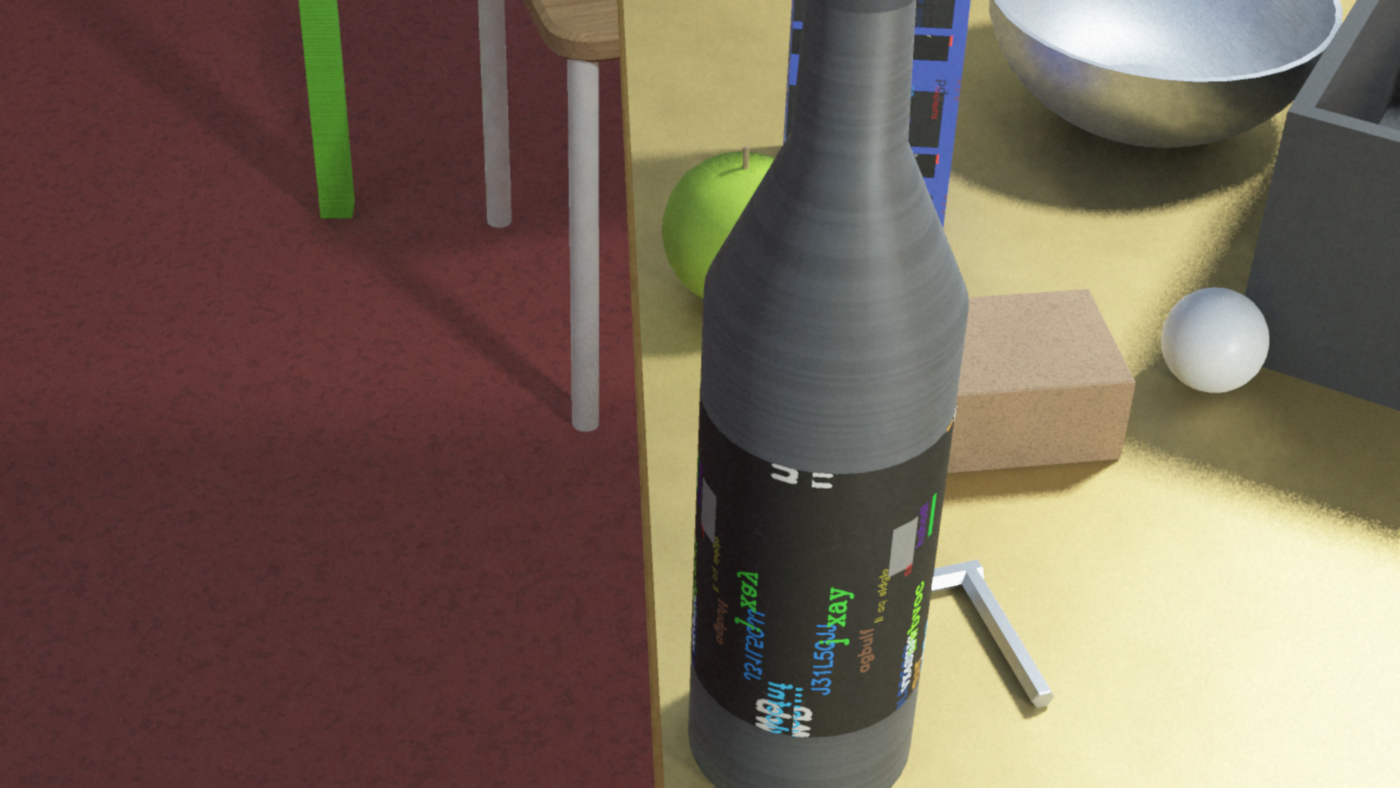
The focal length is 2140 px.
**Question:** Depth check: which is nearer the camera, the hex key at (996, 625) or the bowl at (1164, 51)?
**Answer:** hex key

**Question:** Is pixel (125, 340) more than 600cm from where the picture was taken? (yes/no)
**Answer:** no

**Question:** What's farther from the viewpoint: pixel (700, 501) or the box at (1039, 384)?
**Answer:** box at (1039, 384)

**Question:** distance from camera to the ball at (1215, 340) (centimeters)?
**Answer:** 85.3

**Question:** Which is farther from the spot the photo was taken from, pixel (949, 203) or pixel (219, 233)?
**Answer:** pixel (219, 233)

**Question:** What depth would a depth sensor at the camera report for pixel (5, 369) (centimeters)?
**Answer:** 224.4

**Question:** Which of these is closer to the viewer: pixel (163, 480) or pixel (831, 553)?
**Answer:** pixel (831, 553)

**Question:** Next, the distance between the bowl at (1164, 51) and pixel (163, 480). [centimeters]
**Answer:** 130.8

